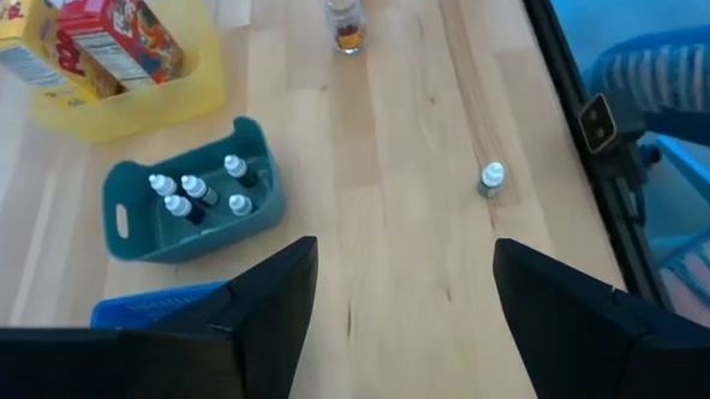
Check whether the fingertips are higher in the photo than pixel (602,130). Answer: No.
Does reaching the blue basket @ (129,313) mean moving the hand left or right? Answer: My answer: left.
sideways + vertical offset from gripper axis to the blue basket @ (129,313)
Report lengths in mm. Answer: The gripper should go 210 millimeters to the left and 153 millimeters down.
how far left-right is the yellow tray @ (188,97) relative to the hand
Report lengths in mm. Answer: 202 millimeters to the left or so.
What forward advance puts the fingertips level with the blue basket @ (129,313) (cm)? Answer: The blue basket @ (129,313): 16.8 centimeters.
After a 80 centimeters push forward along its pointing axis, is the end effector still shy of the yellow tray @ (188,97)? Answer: no
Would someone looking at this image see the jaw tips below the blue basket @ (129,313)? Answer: No.
